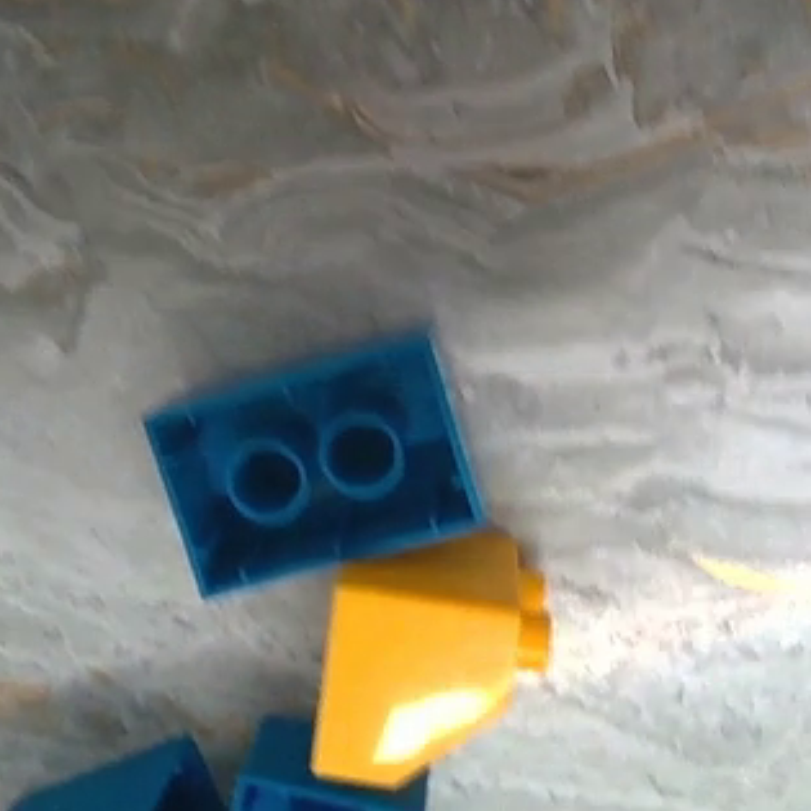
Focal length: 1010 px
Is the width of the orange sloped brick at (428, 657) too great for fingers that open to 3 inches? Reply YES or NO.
NO.
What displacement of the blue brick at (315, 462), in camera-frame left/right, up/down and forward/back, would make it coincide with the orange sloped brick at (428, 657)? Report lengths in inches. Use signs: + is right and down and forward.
+0.7, +1.1, -0.6
